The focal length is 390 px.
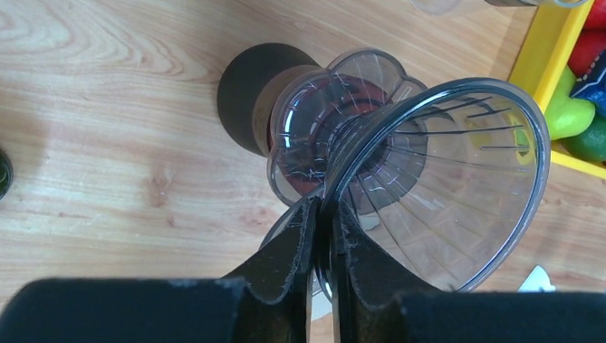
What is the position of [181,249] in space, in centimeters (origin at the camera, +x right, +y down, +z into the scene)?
(-10.3, 6.6, 34.1)

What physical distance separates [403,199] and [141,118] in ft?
0.673

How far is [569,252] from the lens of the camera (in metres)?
0.585

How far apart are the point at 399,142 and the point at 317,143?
0.135 ft

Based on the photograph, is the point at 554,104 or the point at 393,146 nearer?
the point at 393,146

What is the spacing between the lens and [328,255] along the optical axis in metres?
0.122

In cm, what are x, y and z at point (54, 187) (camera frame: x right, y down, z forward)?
(-17.6, 1.1, 28.9)

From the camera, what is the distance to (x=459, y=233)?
0.176m

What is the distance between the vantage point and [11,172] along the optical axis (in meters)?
0.274

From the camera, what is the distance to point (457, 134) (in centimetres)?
17.2

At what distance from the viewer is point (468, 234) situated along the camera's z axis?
0.175 meters

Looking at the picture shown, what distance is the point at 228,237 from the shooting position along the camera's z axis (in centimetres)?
35.5

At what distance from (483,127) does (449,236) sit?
5.2cm

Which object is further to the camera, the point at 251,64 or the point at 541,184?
the point at 251,64

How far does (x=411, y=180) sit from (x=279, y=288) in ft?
0.421

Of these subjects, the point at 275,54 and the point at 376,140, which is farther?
the point at 275,54

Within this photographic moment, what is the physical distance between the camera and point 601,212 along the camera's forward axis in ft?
1.910

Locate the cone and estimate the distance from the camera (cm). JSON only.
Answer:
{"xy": [443, 179], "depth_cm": 18.1}
